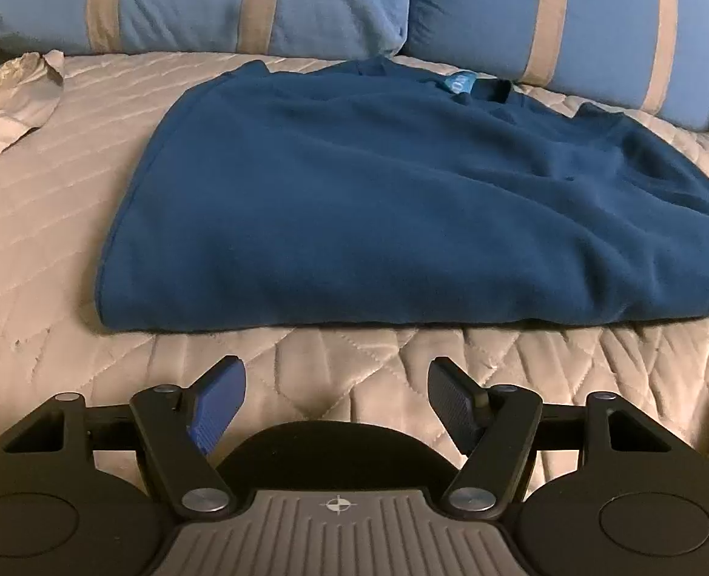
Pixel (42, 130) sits 13in from the camera.
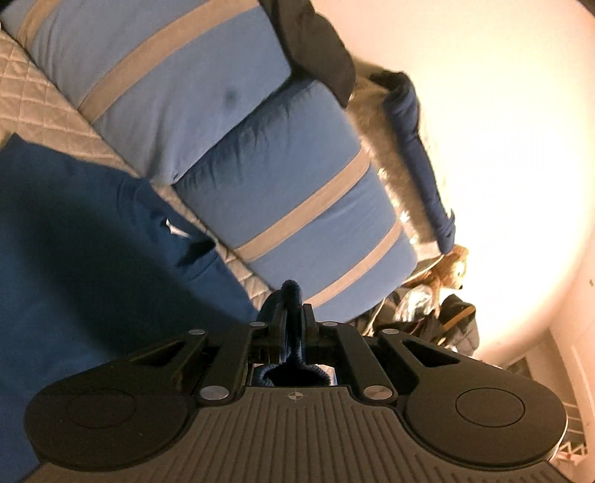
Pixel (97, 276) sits 9in from the camera.
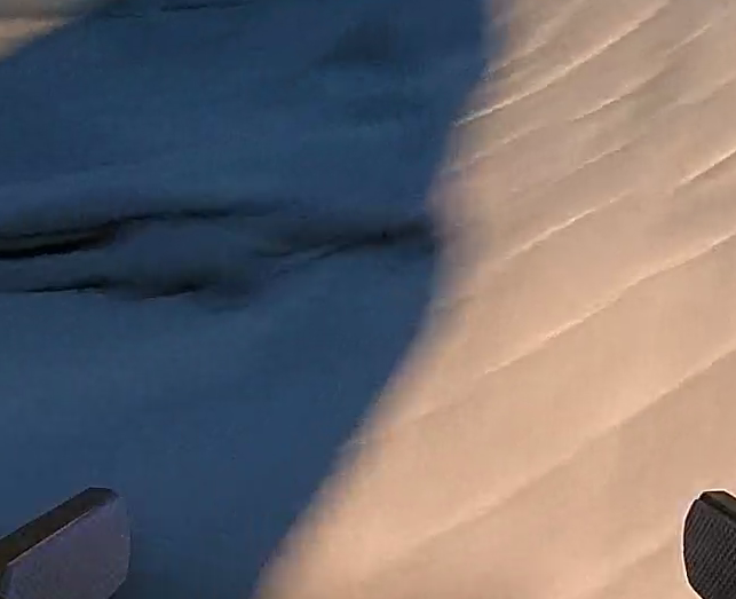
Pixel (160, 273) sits 14in from the camera.
